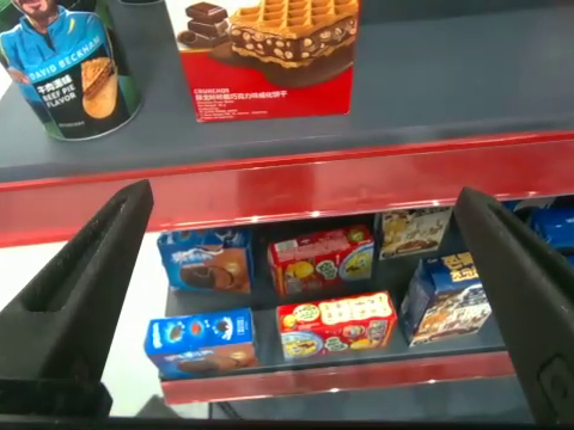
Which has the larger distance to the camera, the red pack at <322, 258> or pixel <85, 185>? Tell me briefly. The more distant is the red pack at <322, 258>.
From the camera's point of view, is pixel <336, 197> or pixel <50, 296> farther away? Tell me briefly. Pixel <336, 197> is deeper.
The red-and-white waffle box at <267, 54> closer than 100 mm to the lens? nope
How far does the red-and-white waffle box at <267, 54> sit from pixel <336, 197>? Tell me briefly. About 91 mm apart.
